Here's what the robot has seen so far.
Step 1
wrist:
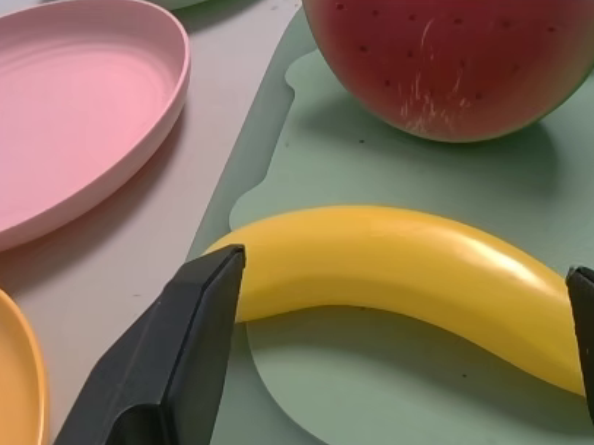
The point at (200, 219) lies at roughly 28.0 cm from the camera.
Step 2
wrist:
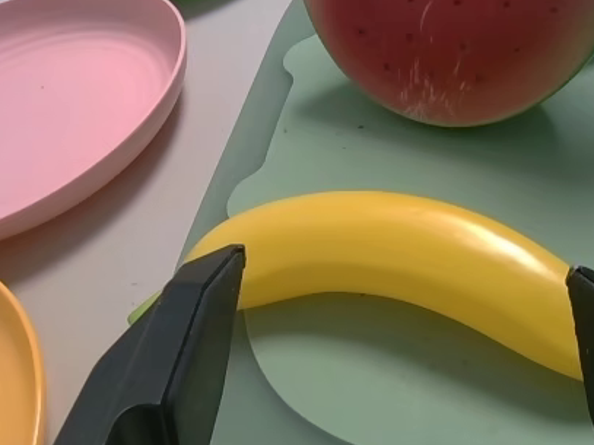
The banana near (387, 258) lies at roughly 19.2 cm from the camera.
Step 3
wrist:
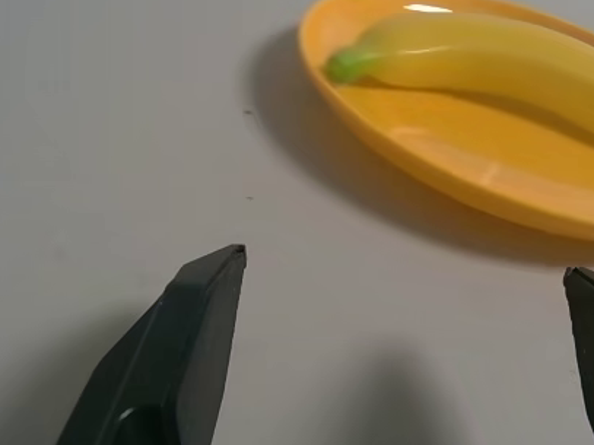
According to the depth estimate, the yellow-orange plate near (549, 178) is 22.3 cm from the camera.
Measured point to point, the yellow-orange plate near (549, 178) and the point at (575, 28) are 12.3 cm apart.
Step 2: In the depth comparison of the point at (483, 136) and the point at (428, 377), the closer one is the point at (428, 377).
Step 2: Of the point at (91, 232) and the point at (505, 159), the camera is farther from the point at (91, 232).
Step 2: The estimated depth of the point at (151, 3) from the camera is 36.5 cm.
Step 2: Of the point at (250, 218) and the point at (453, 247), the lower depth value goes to the point at (453, 247).
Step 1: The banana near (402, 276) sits 19.2 cm from the camera.
